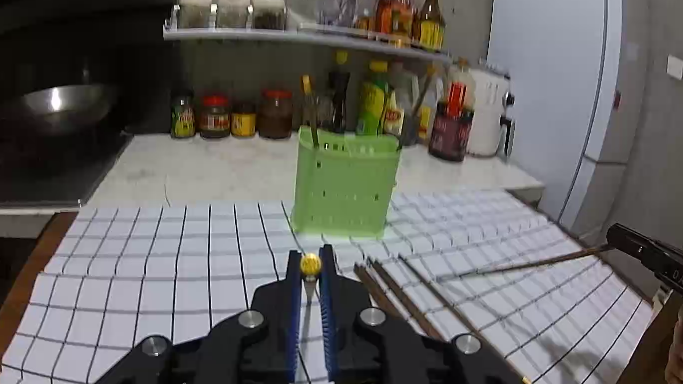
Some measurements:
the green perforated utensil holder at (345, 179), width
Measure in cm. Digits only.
13.3
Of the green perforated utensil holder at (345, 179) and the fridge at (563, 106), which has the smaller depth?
green perforated utensil holder
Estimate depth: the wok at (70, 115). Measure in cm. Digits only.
48.2
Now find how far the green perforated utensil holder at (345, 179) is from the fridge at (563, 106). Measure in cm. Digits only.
81.0
